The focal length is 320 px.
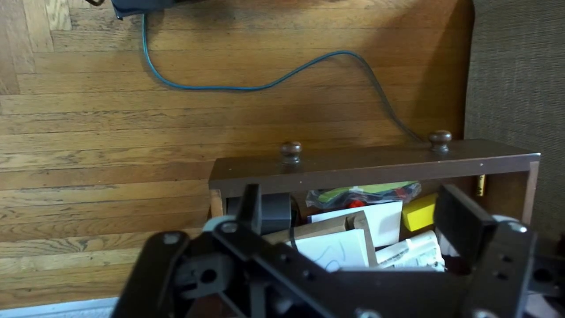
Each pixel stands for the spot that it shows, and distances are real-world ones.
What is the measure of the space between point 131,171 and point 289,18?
2.047 feet

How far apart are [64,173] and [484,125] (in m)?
1.184

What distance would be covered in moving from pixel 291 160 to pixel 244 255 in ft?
0.924

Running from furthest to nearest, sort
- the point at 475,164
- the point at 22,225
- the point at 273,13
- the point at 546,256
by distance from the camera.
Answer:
the point at 22,225, the point at 273,13, the point at 475,164, the point at 546,256

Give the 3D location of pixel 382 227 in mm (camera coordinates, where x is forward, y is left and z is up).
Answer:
(437, -131, -90)

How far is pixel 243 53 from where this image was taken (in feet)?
2.934

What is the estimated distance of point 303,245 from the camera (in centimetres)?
38.5

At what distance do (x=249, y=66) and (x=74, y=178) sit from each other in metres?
0.595

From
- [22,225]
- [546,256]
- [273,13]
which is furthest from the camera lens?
[22,225]

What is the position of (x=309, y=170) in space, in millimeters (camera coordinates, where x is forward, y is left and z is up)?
(353, -27, -11)

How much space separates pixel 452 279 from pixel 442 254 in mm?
412

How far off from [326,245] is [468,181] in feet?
0.723

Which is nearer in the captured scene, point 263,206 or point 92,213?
point 263,206

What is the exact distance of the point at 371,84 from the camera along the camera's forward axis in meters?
0.957

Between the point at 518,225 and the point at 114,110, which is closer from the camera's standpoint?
the point at 518,225

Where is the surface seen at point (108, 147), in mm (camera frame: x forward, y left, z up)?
(916, 498, 36)

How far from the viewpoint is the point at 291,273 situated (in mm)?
85

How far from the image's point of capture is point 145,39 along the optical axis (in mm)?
855

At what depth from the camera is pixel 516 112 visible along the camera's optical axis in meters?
0.784

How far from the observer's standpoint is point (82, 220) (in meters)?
0.961

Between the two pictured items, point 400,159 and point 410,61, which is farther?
point 410,61

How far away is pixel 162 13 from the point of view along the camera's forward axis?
84.7 centimetres

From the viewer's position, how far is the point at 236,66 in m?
0.901
